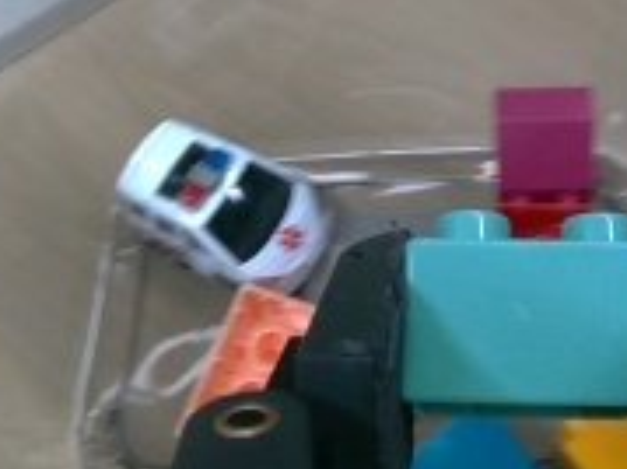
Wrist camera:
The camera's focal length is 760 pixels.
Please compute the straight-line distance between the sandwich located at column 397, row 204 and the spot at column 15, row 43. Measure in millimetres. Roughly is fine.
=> Not in the image.
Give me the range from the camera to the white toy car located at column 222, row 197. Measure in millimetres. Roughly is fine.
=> About 241 mm.
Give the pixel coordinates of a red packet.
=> No red packet in view.
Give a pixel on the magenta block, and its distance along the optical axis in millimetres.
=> column 544, row 138, 231 mm
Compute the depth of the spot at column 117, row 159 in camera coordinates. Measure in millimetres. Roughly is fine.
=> About 306 mm.
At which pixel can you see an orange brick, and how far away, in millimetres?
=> column 257, row 341, 236 mm
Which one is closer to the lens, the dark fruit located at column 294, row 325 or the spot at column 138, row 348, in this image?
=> Not visible.
